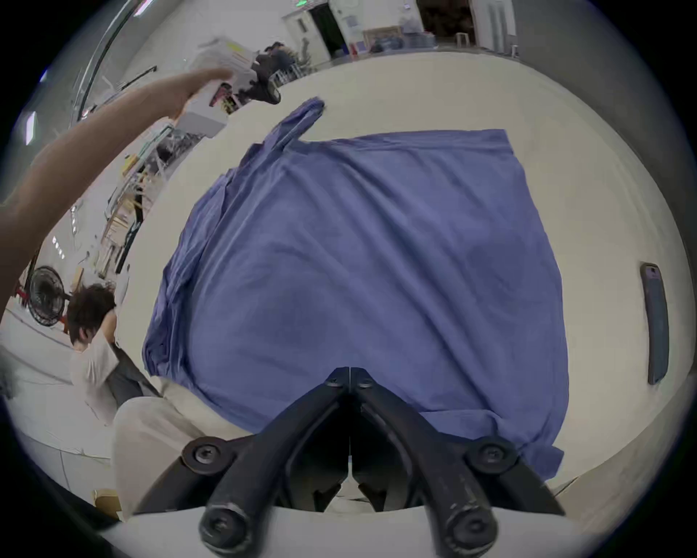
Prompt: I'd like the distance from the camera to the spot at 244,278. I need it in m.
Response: 0.229 meters

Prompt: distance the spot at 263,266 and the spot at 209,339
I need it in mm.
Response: 116 millimeters

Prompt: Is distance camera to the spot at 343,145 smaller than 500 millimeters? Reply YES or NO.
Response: YES

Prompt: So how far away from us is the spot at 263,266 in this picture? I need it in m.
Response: 0.227 meters

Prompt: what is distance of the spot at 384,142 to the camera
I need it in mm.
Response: 257 millimeters

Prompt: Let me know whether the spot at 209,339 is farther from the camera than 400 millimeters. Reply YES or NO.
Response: NO

